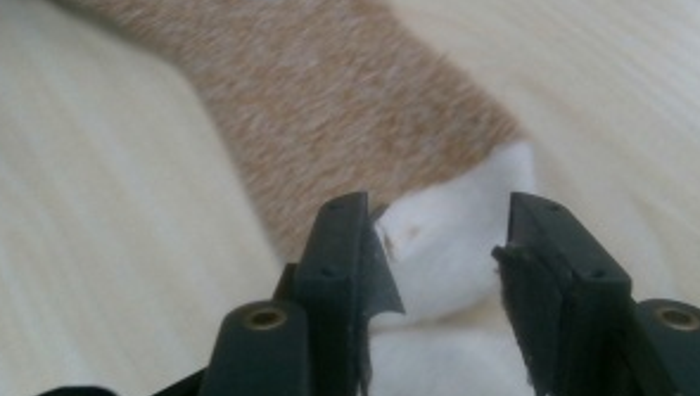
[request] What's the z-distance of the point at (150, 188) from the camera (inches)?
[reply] I'd say 8.7 inches.
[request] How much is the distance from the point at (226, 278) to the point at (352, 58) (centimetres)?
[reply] The distance is about 10.1 centimetres.
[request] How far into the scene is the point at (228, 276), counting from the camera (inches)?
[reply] About 7.9 inches.
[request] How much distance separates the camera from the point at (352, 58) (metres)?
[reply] The point at (352, 58) sits about 0.212 metres away.
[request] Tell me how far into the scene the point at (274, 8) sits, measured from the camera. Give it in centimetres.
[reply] Roughly 23.4 centimetres from the viewpoint.
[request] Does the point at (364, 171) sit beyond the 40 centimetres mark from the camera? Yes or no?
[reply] no
